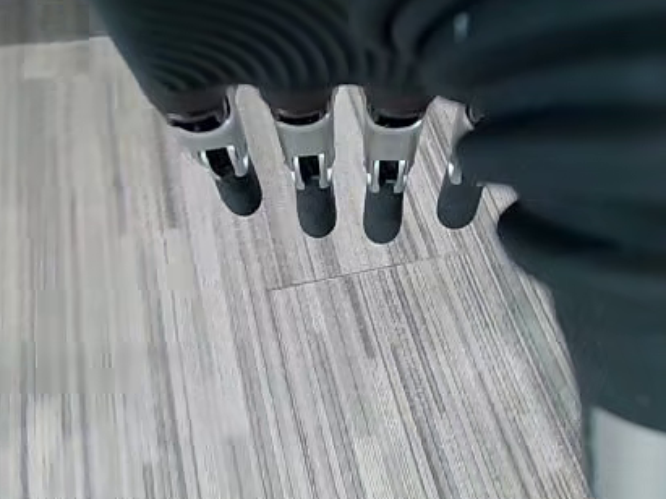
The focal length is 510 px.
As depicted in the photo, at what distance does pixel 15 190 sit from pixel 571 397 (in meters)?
0.756

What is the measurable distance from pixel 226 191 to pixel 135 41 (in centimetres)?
10.0

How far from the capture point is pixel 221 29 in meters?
0.070

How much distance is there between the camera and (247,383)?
590 mm

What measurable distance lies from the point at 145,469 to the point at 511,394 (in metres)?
0.431

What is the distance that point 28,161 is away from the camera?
0.711 m

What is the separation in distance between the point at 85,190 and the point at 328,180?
0.618m

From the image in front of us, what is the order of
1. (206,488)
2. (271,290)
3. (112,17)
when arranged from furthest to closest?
(271,290), (206,488), (112,17)

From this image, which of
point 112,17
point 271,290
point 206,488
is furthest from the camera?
point 271,290

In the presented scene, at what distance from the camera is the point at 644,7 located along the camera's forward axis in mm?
42

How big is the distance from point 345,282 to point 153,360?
250 millimetres

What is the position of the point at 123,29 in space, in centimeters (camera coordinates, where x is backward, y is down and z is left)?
(-7.3, -2.9, 2.8)

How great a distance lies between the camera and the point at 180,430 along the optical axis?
565 mm

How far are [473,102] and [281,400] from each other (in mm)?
559

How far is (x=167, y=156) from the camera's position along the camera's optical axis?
72.6 cm

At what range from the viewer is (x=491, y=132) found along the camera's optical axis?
63 mm

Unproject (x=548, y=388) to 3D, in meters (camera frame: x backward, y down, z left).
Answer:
(-0.605, 0.173, -0.269)

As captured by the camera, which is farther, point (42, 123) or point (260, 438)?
point (42, 123)

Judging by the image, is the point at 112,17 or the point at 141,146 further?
the point at 141,146

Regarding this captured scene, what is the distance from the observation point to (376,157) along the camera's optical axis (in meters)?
0.137

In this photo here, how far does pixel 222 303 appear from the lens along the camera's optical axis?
2.078 ft

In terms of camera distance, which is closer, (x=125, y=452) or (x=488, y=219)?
(x=125, y=452)

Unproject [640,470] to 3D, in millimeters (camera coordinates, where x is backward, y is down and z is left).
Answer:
(-66, 31, -43)
